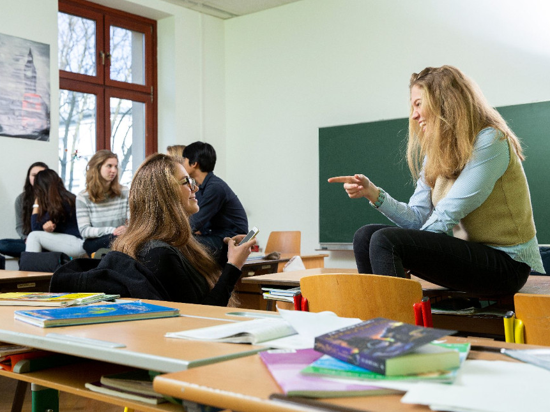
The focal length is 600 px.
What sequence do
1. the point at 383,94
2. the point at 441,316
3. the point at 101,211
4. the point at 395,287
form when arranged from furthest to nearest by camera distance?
the point at 383,94, the point at 101,211, the point at 441,316, the point at 395,287

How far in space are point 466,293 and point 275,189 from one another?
5045mm

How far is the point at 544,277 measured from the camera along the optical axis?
250cm

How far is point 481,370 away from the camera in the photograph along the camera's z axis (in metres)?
0.77

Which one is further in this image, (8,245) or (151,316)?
(8,245)

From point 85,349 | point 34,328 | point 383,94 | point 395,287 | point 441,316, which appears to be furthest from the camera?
point 383,94

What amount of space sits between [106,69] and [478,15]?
155 inches

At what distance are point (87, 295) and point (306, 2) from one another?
5.79 metres

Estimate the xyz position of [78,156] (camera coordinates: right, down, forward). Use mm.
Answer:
(-2087, -527, 6473)

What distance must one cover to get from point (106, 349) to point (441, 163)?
164 cm

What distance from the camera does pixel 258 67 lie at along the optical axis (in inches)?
286

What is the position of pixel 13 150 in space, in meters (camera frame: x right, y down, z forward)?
(-2.36, -0.50, 5.50)

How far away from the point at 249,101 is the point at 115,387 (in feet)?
21.1

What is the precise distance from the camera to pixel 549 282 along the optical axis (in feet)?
7.41

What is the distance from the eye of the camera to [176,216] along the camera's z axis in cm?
217

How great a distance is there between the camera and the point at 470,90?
2.27 metres

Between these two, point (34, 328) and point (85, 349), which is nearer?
point (85, 349)

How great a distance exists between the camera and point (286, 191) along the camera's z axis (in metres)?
6.98

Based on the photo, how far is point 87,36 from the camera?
21.5 feet

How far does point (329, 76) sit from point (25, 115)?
3130mm

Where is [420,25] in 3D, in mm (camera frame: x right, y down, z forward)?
(1445, -1798, 5992)

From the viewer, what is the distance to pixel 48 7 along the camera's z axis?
5841 mm
